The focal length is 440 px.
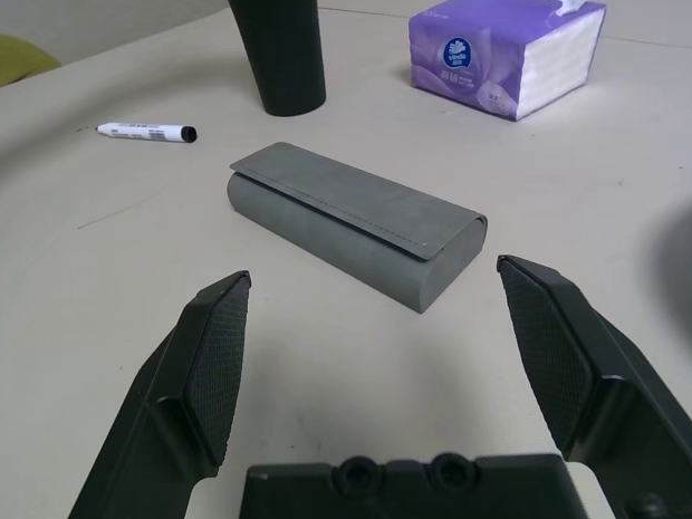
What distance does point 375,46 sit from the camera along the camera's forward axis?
0.514 m

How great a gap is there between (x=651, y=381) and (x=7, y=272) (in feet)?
1.131

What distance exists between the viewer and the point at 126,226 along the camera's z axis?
30.5cm

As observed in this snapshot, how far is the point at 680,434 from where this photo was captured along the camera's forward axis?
0.067m

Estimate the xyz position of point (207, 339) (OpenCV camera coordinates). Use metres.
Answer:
(-0.030, 0.017, 0.095)

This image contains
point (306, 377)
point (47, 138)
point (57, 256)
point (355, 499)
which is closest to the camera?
point (355, 499)

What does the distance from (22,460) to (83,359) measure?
5.1 centimetres

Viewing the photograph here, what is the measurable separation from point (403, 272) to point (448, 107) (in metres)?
0.220

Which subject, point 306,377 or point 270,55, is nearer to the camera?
point 306,377

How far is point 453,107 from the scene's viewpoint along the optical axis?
0.372 m

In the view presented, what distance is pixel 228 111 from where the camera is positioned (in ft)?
1.410

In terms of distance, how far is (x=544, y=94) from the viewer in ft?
1.121

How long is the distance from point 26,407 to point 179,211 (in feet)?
0.503

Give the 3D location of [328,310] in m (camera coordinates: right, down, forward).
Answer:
(-0.009, 0.026, 0.224)

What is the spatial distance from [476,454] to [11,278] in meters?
0.294

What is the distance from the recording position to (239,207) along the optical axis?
292 mm

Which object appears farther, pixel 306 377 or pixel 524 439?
pixel 306 377

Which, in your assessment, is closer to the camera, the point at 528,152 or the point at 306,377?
the point at 306,377

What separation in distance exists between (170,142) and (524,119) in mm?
305

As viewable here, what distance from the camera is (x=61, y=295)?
259 mm

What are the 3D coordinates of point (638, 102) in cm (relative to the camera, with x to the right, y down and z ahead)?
(22.7, -12.2, 33.7)

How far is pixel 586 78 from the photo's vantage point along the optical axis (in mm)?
367

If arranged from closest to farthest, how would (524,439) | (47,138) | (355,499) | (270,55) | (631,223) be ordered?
1. (355,499)
2. (524,439)
3. (631,223)
4. (270,55)
5. (47,138)
